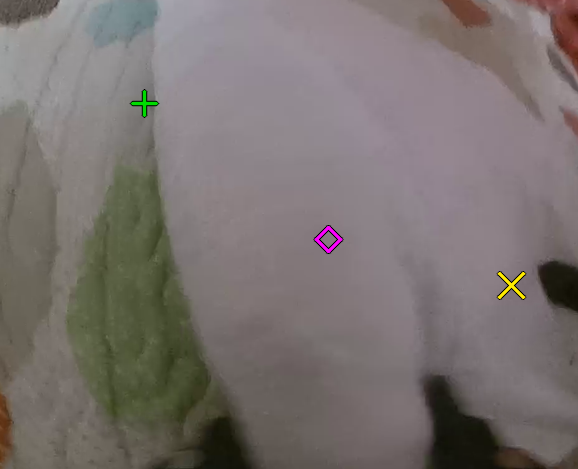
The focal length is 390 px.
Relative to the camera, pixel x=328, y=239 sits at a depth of 14 centimetres.
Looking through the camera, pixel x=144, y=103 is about 17 centimetres away.
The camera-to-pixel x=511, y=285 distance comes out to 16 centimetres.
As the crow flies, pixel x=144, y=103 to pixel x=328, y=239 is 11 centimetres.
